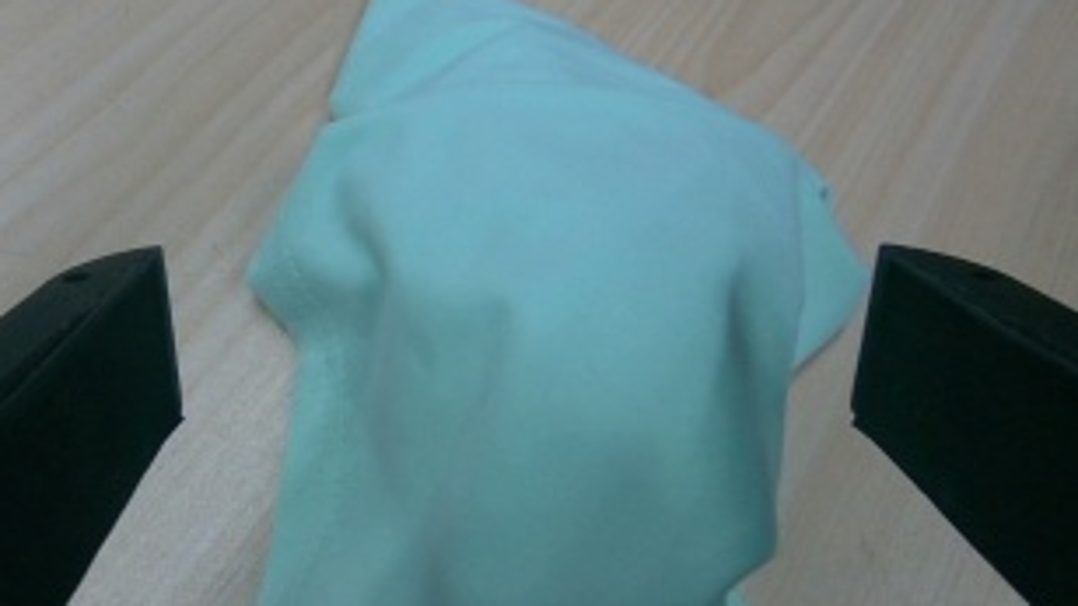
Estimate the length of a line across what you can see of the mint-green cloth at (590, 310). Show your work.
Actual span ~ 12.3 cm
Endpoints: (271, 310), (848, 310)
Apparent span = 848 - 271 = 577 px
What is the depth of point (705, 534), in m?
0.080
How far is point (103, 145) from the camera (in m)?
0.182
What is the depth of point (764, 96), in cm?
20.3
